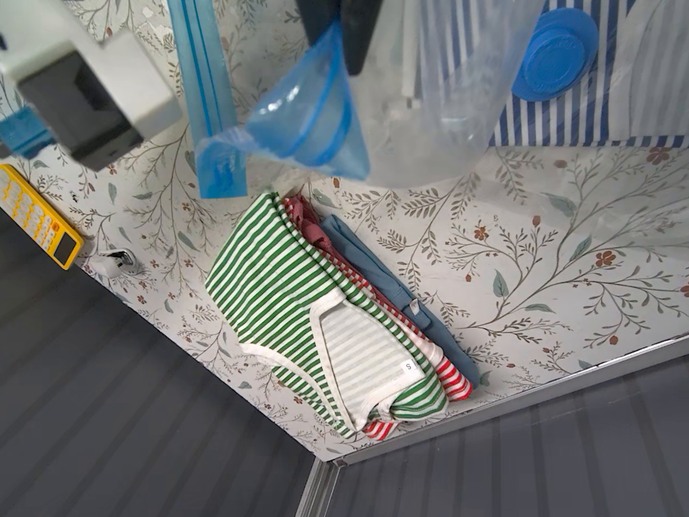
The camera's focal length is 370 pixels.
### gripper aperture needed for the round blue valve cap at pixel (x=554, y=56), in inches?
1.8 inches

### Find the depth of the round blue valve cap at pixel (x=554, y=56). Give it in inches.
9.6 inches

